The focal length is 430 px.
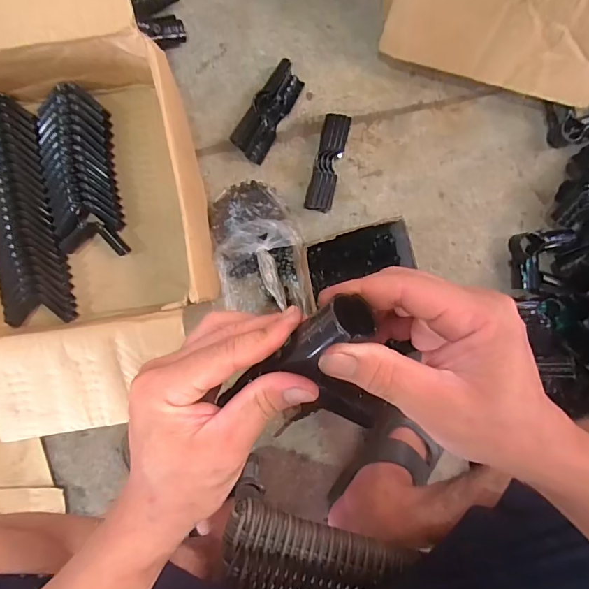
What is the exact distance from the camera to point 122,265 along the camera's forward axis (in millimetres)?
613

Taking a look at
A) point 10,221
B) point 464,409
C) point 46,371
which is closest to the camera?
point 464,409

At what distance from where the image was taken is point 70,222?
0.590 m

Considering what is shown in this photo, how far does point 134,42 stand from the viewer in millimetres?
502

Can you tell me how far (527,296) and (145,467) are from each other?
0.604m

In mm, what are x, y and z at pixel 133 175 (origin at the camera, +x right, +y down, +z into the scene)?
(-235, -172, 616)

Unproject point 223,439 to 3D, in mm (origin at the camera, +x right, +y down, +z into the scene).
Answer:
(-39, 78, 227)

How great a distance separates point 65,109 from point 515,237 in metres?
0.661

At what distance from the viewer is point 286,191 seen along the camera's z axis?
630mm

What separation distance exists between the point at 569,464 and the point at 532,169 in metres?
0.555

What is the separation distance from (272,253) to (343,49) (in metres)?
0.319

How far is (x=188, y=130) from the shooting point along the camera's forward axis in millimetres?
619

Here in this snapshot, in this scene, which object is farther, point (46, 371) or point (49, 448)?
point (49, 448)

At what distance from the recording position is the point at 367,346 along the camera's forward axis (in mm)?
220

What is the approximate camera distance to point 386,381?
216mm

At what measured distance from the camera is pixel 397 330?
277 millimetres

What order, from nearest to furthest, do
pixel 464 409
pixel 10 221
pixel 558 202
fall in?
pixel 464 409 → pixel 10 221 → pixel 558 202

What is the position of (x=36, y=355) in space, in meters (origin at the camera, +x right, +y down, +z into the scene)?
(-0.299, 0.071, 0.481)

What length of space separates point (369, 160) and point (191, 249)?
0.311m

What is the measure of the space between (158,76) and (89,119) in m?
0.147

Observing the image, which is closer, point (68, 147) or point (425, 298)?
point (425, 298)

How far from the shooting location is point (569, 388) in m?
0.620

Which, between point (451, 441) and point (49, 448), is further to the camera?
point (49, 448)
